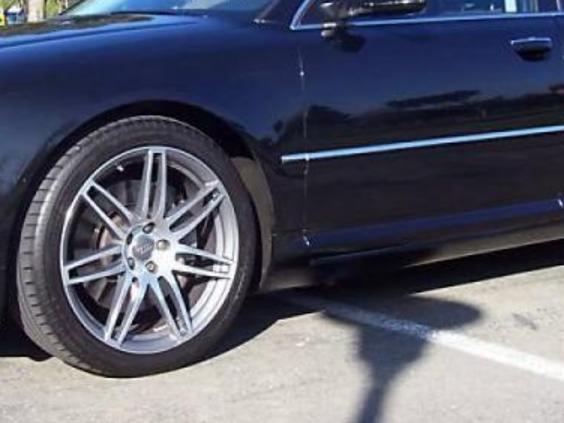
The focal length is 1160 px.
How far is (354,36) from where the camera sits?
13.6ft

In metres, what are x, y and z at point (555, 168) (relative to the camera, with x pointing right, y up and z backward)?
(1.10, 0.17, -4.67)

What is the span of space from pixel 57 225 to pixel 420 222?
4.66 feet

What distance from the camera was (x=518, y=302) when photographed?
4.72m

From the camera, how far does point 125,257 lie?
3.74m

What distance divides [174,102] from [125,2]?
3.91 feet

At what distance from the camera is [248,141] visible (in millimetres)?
3875

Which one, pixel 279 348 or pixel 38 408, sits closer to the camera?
pixel 38 408

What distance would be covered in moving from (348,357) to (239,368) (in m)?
0.38

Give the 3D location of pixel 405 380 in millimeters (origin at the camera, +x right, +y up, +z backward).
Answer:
(397, -541, -3737)

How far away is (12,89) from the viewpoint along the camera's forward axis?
3.49m

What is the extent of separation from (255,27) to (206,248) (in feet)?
2.58

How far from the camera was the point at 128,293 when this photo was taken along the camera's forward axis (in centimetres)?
374

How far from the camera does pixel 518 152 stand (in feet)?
14.8

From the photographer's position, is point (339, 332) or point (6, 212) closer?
point (6, 212)

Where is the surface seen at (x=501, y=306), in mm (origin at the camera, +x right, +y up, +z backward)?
(878, -380, -4649)

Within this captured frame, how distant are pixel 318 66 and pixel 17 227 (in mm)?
1188

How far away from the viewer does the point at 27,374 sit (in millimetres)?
3800

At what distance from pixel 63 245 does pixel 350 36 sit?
130 cm

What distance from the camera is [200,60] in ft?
12.5
